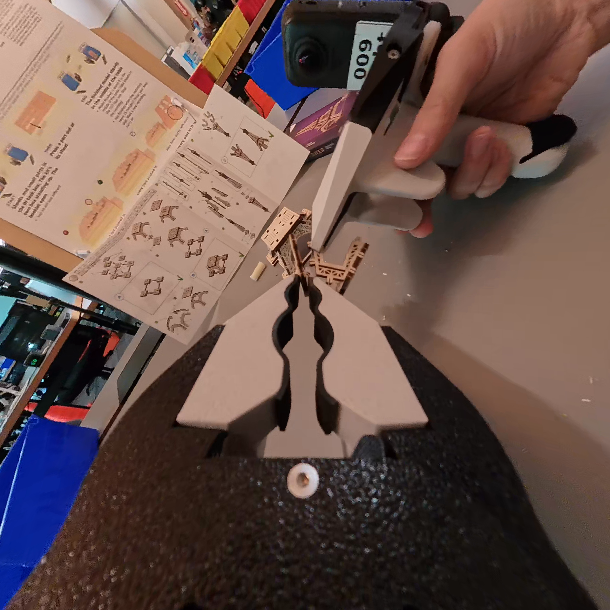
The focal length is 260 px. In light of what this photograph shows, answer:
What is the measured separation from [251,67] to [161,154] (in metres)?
0.296

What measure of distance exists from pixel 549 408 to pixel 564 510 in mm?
40

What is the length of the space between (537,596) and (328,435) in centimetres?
15.6

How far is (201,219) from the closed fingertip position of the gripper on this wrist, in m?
0.295

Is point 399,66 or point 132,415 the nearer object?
point 132,415

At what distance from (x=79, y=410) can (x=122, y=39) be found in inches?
127.21

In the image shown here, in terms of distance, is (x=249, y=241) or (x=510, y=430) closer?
(x=510, y=430)

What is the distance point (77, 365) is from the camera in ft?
5.462

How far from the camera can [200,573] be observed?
0.039 metres

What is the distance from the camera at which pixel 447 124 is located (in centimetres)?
13.1

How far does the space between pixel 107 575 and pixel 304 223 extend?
0.897 ft

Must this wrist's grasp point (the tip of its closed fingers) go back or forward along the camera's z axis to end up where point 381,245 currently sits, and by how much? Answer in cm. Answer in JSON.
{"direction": "forward", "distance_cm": 7.7}

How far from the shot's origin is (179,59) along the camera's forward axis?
67.61 inches

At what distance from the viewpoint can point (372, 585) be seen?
3.8 cm

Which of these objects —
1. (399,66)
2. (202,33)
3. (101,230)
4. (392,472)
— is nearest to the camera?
(392,472)

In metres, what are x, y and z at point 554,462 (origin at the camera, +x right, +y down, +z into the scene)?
(0.110, 0.069, 0.113)

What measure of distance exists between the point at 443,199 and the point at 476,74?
8.6 centimetres

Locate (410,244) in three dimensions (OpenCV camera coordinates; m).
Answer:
(0.087, -0.050, 0.210)

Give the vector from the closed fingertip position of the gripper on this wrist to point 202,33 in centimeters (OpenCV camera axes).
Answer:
(-70.1, -184.9, 160.4)

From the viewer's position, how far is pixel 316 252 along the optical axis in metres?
0.141

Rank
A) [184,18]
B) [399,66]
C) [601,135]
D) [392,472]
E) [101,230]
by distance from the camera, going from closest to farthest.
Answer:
[392,472], [399,66], [601,135], [101,230], [184,18]

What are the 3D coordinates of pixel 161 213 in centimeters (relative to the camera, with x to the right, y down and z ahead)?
(-20.5, -13.1, 36.7)

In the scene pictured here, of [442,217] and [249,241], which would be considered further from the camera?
[249,241]

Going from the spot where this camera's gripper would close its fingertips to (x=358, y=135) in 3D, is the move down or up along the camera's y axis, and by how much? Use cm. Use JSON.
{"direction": "up", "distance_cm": 7.0}

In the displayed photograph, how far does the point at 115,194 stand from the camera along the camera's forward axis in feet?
1.224

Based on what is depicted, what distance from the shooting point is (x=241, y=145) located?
0.377 meters

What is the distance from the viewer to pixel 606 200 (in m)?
0.139
